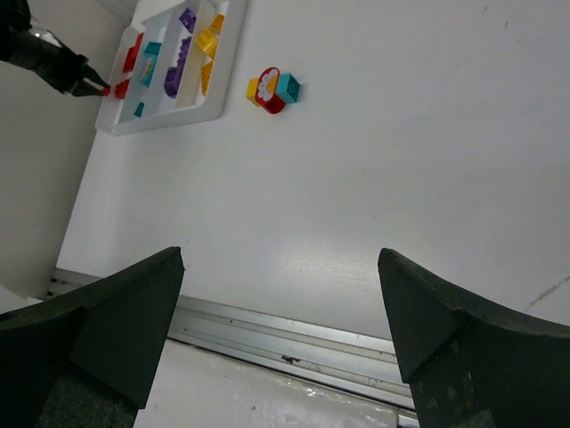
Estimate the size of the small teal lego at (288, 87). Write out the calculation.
True size ≈ 3.8 cm
Edges: (285, 101), (291, 75)
Size in pixels = √((291 - 285)² + (101 - 75)²) = 27 px
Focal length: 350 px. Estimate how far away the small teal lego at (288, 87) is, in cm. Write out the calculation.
Depth = focal length × true size / size in pixels = 350 × 3.8 / 27 = 49.3 cm
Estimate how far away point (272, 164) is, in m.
0.52
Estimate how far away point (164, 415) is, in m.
0.49
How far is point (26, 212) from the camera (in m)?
0.75
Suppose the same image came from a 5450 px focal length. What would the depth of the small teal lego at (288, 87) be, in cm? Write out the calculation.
Depth = focal length × true size / size in pixels = 5450 × 3.8 / 27 = 767.0 cm
